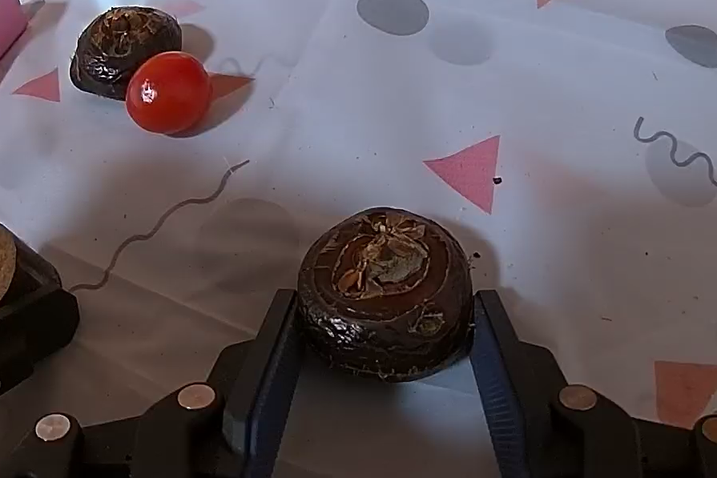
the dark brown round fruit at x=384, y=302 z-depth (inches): 4.0
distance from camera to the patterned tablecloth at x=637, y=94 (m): 0.171
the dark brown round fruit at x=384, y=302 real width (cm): 4.0
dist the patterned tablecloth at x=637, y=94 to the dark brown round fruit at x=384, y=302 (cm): 13.2
